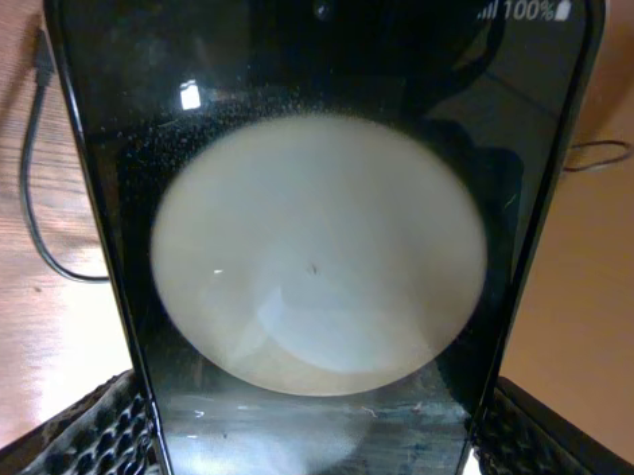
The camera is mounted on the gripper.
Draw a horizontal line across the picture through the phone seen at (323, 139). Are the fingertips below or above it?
below
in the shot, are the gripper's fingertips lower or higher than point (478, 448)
higher
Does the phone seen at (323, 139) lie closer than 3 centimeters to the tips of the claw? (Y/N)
N
